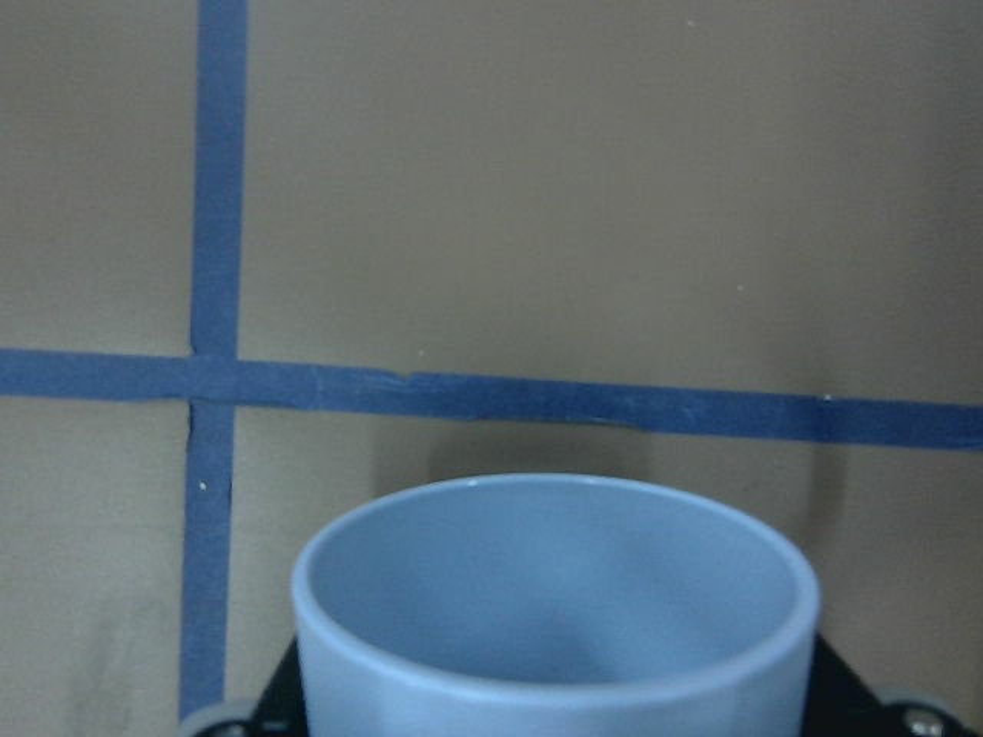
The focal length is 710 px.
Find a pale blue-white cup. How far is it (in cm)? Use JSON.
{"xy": [513, 605], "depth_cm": 13.9}
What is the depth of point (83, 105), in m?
0.148
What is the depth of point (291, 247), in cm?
15.0
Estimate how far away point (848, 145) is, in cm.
14.8
